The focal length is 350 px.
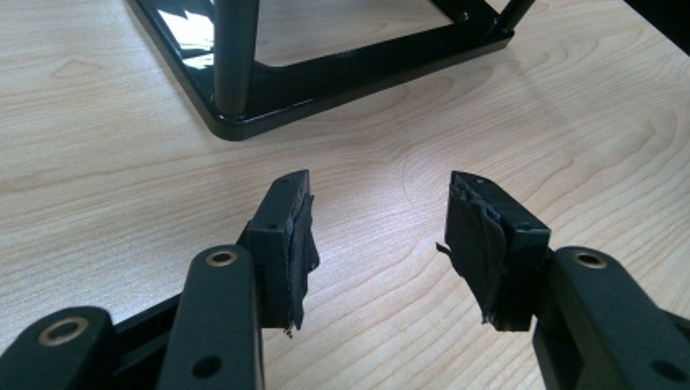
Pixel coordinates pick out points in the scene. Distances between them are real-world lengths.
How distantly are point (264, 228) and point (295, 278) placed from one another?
1.6 centimetres

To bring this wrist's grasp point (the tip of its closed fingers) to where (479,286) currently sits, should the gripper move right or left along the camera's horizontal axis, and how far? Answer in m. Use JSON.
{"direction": "right", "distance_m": 0.023}

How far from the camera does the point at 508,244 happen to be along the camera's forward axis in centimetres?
7.3

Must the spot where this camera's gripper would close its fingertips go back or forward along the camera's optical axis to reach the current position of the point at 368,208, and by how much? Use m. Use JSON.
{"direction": "forward", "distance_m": 0.066}

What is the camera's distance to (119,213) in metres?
0.142

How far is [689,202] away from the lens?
10.50 inches

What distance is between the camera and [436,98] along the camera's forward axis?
0.240 metres

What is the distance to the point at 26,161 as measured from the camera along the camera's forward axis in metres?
0.142

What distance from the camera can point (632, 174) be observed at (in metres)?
0.263

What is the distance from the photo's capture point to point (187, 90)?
0.178 meters

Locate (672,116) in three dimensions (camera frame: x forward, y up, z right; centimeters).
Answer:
(33.2, 7.4, 31.3)

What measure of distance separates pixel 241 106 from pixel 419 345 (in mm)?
134

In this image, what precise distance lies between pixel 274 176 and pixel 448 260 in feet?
0.316

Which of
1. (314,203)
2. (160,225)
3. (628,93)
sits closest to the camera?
(160,225)

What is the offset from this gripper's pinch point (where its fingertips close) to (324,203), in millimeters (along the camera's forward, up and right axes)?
(60, 2, -20)

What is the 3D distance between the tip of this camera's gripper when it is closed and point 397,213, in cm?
7.2

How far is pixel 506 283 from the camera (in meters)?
0.076

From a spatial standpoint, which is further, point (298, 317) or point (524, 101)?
point (524, 101)

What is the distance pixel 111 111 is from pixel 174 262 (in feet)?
0.269

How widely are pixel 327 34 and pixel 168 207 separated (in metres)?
0.159

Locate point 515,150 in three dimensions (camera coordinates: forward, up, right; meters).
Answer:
(0.236, 0.029, 0.115)

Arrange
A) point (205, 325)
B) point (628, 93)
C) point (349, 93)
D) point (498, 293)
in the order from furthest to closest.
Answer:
point (628, 93)
point (349, 93)
point (498, 293)
point (205, 325)

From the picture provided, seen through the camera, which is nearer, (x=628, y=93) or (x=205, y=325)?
(x=205, y=325)

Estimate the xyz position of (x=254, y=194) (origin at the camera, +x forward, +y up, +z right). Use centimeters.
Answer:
(16.4, 0.0, -4.1)

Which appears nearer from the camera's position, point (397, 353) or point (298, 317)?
point (298, 317)

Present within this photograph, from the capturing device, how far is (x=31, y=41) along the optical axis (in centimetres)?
17.0
